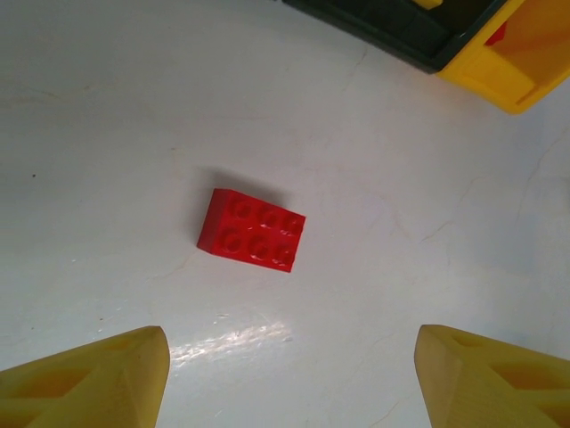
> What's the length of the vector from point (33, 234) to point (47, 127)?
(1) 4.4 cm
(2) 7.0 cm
1
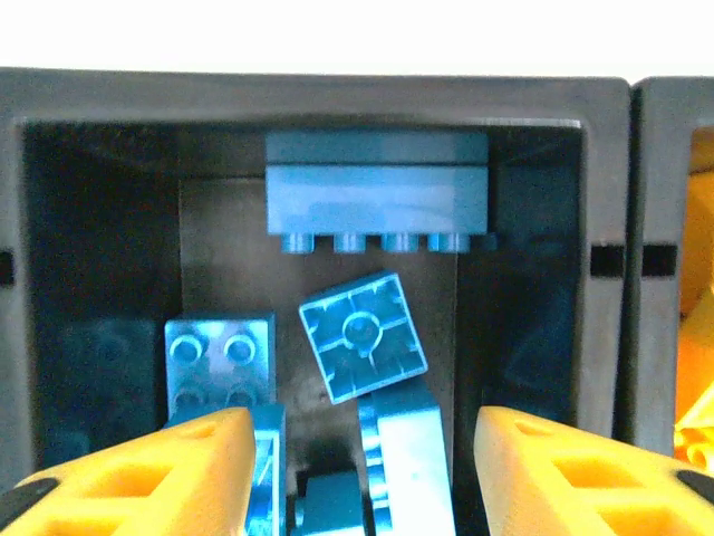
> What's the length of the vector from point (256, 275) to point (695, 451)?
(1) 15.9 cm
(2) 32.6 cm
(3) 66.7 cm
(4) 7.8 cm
1
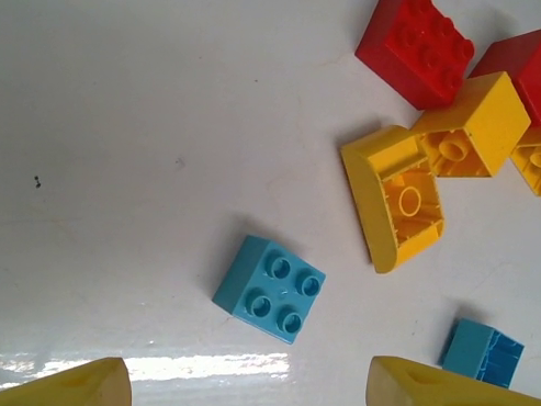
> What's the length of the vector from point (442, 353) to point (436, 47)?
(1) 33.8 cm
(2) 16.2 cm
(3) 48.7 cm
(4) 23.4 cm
2
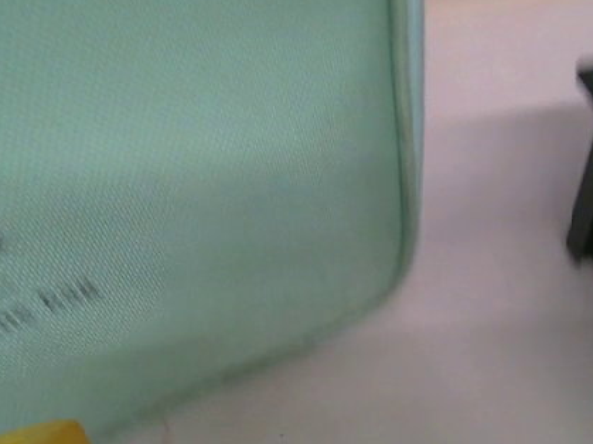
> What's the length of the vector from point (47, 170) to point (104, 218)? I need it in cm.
1.9 cm
